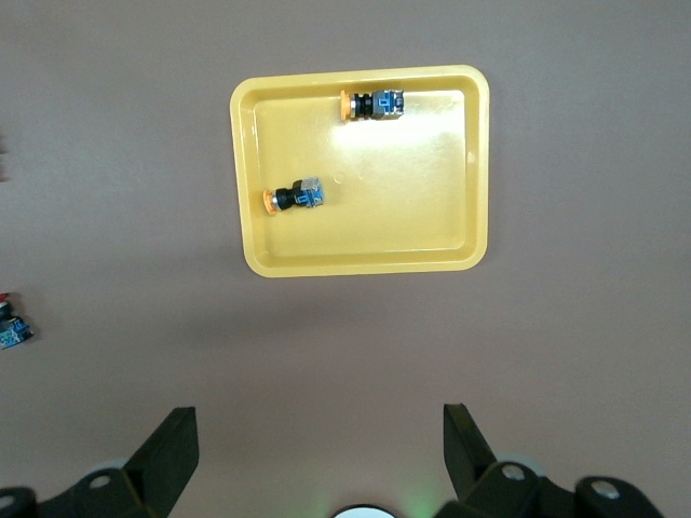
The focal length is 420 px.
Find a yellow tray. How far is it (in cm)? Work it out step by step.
Location: (404, 209)
Edge pixels: (236, 176), (487, 166)
Apparent size = √((487 - 236)² + (176 - 166)²) = 251 px
Physical size ≈ 33.0 cm
Depth = focal length · physical size / apparent size = 420 · 33.0 / 251 = 55.2 cm
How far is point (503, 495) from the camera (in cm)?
9.5
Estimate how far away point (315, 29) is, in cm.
53.9
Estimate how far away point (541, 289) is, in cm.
59.6
